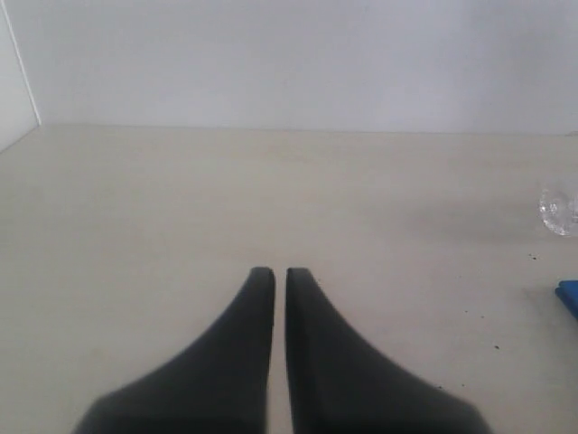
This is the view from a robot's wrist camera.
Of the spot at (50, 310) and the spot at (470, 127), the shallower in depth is the spot at (50, 310).
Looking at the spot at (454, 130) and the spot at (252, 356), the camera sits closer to the spot at (252, 356).
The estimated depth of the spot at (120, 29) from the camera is 603 mm.
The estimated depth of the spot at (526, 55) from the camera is 591 mm.
